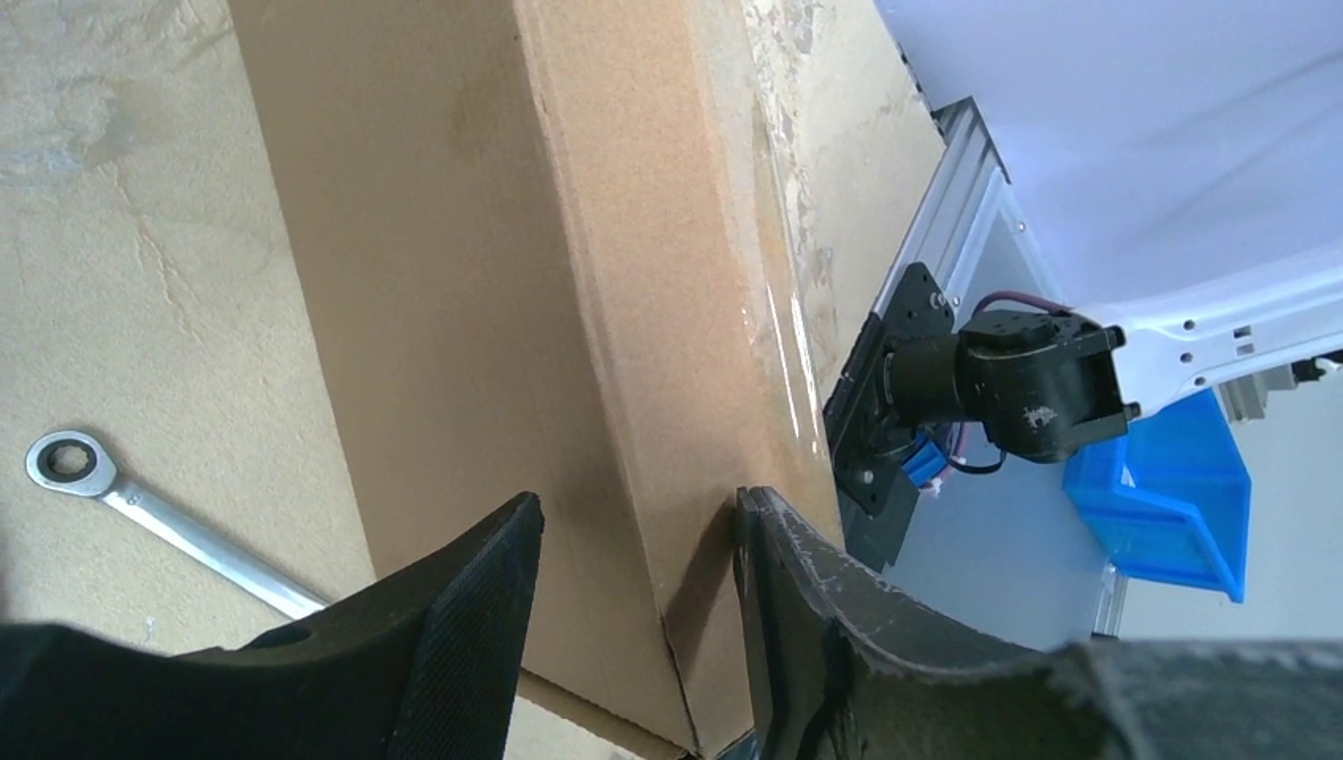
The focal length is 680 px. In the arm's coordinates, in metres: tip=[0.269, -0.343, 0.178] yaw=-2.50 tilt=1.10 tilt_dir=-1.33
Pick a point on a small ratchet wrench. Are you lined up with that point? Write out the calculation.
Small ratchet wrench: at (72, 467)
Where the gripper would land if it went straight down: (645, 497)
Gap right in the image ≈ -0.104 m
Gap up in the image ≈ 0.005 m
Image right, in the arm's axes = (cos(yaw), sin(yaw)) = (cos(-2.50), sin(-2.50)) = (-0.801, -0.598)
Image up, in the arm's axes = (-sin(yaw), cos(yaw)) = (0.598, -0.801)
Move = gap right · image right + gap up · image up = -0.104 · (-0.801, -0.598) + 0.005 · (0.598, -0.801) = (0.086, 0.058) m
Goal = tip + move = (0.269, -0.343) + (0.086, 0.058) = (0.355, -0.285) m
Distance to move = √(0.086² + 0.058²) = 0.104 m
Lined up (within 0.02 m)? 0.104 ≥ 0.02, so no
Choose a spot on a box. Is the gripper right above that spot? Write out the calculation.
Box: at (544, 273)
Where the gripper would land if it went straight down: (645, 497)
Gap right in the image ≈ -0.026 m
Gap up in the image ≈ 0.046 m
Image right, in the arm's axes = (cos(yaw), sin(yaw)) = (cos(-2.50), sin(-2.50)) = (-0.801, -0.598)
Image up, in the arm's axes = (-sin(yaw), cos(yaw)) = (0.598, -0.801)
Move = gap right · image right + gap up · image up = -0.026 · (-0.801, -0.598) + 0.046 · (0.598, -0.801) = (0.048, -0.021) m
Goal = tip + move = (0.269, -0.343) + (0.048, -0.021) = (0.317, -0.364) m
Distance to move = √(0.048² + (-0.021)²) = 0.052 m
Lined up (within 0.02 m)? 0.052 ≥ 0.02, so no
